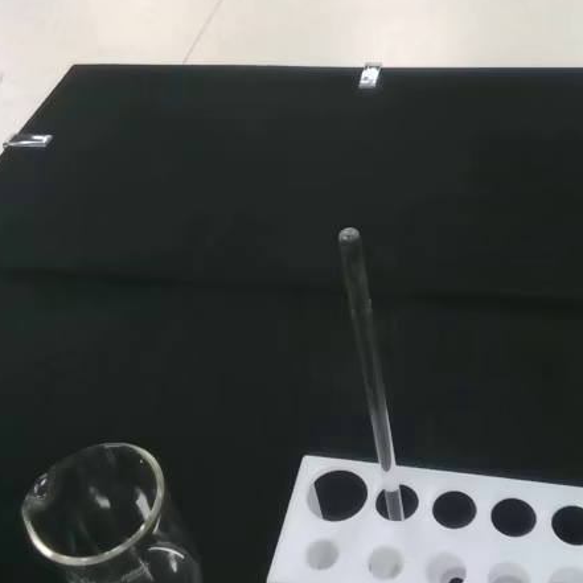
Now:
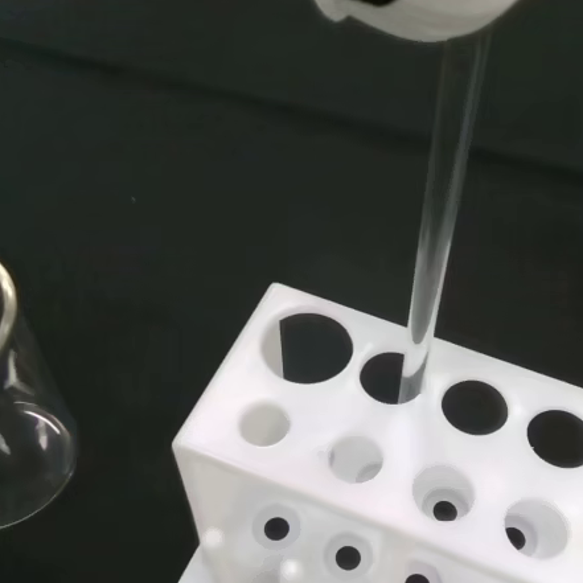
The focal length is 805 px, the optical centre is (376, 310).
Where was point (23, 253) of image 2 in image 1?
[136, 433]
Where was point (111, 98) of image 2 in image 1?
[175, 304]
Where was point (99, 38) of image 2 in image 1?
[157, 259]
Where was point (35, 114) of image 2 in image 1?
[123, 326]
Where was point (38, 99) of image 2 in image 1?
[123, 315]
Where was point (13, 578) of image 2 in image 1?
out of view
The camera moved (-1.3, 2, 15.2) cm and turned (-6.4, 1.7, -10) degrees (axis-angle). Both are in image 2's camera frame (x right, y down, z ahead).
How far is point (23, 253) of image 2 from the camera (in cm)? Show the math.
In image 1: (136, 433)
Lens distortion: small
Corrected for the turn = (136, 433) rotated by (6.4, -1.7, 10) degrees = (102, 298)
Parallax in x = 102 - 23 = 79 px
Pixels from centre = 102 - 376 = -274 px
Depth = (focal length * move right - pixels from centre * move ahead) / parallax = (805 * (-1.3) - (-274) * 15.2) / 79 = (-1046.5 - (-4164.8)) / 79 = 3118.3 / 79 = 39.5 cm
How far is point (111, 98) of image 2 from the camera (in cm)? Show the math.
In image 1: (175, 304)
Lens distortion: small
Corrected for the turn = (175, 304) rotated by (6.4, -1.7, 10) degrees = (160, 176)
Parallax in y = 176 - 98 = 78 px
Pixels from centre = 176 - 310 = -134 px
Depth = (focal length * move down - pixels from centre * move ahead) / parallax = (805 * 2 - (-134) * 15.2) / 78 = (1610 - (-2036.8)) / 78 = 3646.8 / 78 = 46.8 cm
